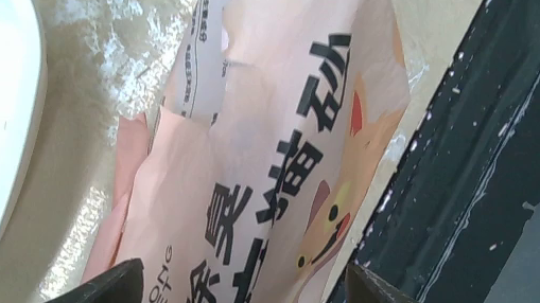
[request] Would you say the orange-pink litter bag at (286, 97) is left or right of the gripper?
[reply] right
